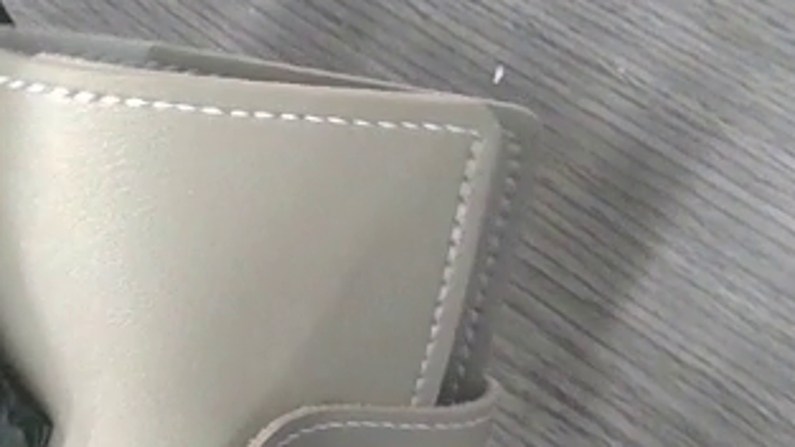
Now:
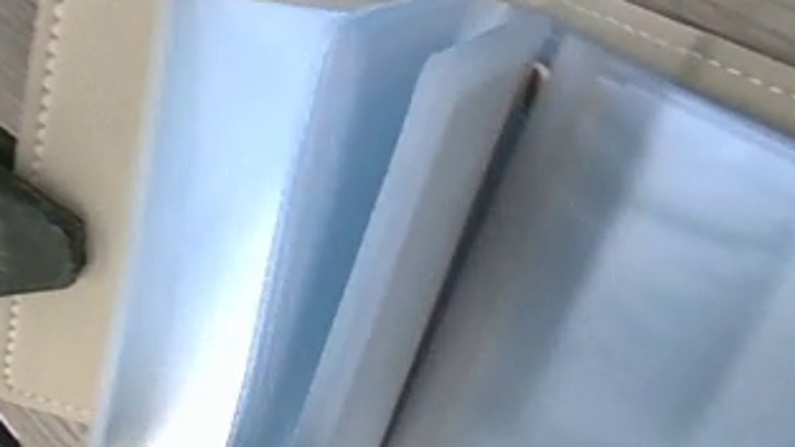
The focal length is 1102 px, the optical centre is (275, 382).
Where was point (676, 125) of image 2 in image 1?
hidden
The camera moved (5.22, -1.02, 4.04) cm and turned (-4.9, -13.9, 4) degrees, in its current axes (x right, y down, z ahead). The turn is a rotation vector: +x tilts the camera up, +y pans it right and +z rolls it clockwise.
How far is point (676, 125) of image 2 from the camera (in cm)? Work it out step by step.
Match in image 1: hidden, so can't triangulate
Depth by eye ~ 14.5 cm
